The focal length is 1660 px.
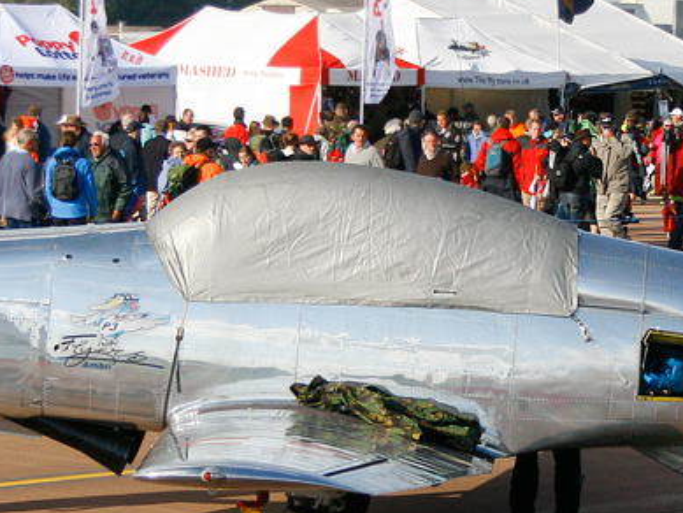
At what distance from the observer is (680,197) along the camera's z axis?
24.2 m

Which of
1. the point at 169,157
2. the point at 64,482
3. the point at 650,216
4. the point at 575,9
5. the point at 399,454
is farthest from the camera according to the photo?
the point at 575,9

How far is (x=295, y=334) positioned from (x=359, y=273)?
19.0 inches

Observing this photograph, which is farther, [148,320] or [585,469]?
[585,469]

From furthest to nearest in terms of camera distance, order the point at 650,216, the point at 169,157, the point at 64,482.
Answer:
the point at 650,216
the point at 169,157
the point at 64,482

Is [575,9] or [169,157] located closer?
[169,157]

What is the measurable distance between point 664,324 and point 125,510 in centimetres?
402

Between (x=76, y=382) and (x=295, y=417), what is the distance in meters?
1.41

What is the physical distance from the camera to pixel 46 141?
2698 centimetres

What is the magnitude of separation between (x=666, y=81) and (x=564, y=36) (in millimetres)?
2795

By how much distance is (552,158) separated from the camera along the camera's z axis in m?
25.0

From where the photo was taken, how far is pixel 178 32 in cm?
3674

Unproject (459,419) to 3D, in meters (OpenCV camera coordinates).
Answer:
(0.63, 0.88, 8.92)

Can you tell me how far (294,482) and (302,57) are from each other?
2707 cm

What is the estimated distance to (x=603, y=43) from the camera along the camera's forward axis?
140 ft

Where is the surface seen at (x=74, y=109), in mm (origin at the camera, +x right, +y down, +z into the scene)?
(-5054, -2791, 32541)

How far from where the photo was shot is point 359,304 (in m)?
9.18

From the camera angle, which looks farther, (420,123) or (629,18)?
(629,18)

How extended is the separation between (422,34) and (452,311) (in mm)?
29749

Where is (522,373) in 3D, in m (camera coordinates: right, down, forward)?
(0.99, 0.64, 9.06)

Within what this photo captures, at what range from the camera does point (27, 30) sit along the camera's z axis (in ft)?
102

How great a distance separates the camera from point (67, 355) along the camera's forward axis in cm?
941

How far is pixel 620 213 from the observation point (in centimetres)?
2349
